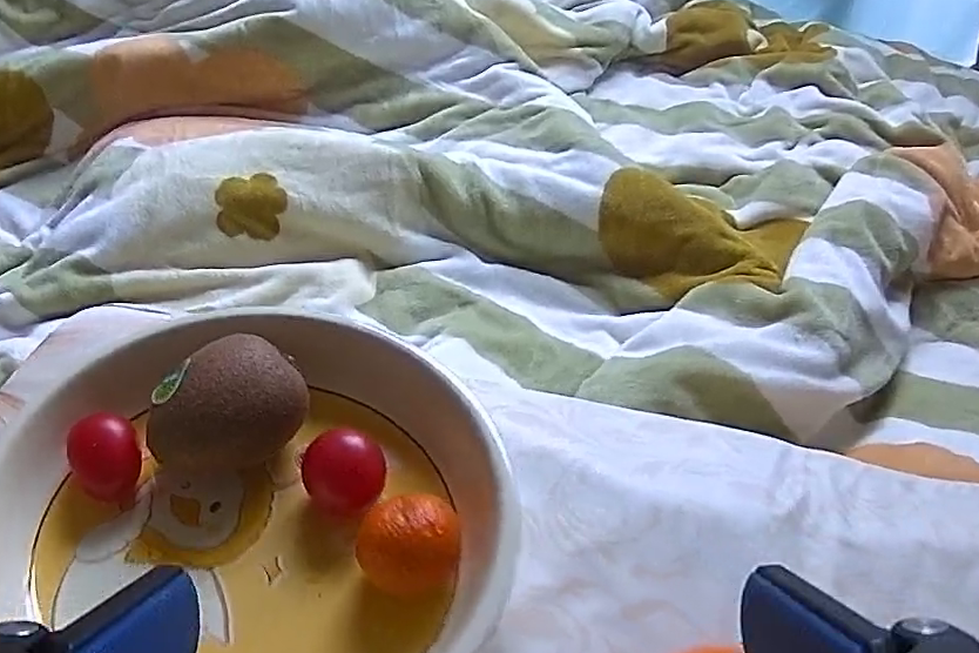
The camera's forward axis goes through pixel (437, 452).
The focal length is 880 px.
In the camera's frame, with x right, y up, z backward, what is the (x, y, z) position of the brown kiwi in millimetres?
-79, -12, -295

